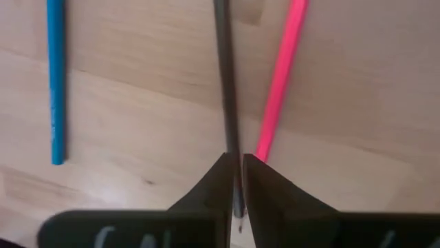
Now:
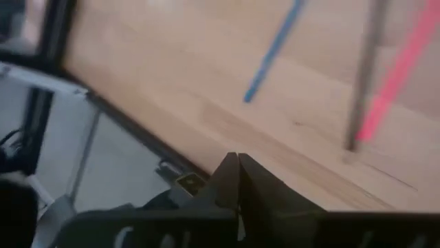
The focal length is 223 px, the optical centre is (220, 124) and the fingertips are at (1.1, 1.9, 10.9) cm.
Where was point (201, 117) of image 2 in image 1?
[5, 189]
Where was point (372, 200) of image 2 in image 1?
out of view
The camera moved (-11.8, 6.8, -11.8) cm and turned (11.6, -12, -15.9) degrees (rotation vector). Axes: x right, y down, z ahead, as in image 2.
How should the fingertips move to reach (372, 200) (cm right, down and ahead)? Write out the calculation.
Same point in image 1: out of view, so can't triangulate
Depth ≈ 23.4 cm
Right of the camera ≈ 16.2 cm
Down from the camera ≈ 8.0 cm
From the fingertips = (right, down, depth) − fingertips = (16.2, 8.0, 23.4) − (1.1, 1.9, 10.9) = (15.1, 6.1, 12.5) cm
Between the fingers? no
